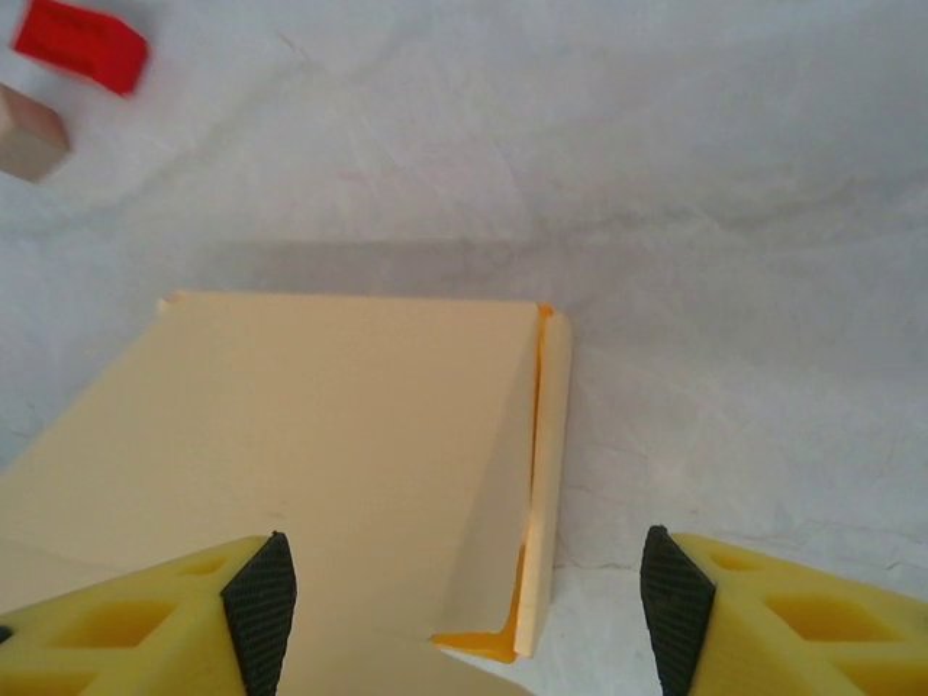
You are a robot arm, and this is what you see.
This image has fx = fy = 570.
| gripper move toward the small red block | left by 18 centimeters; up by 8 centimeters; forward by 24 centimeters |
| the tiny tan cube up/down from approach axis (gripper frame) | up by 4 centimeters |
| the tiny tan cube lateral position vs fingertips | left by 21 centimeters |
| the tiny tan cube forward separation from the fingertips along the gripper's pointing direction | 23 centimeters |
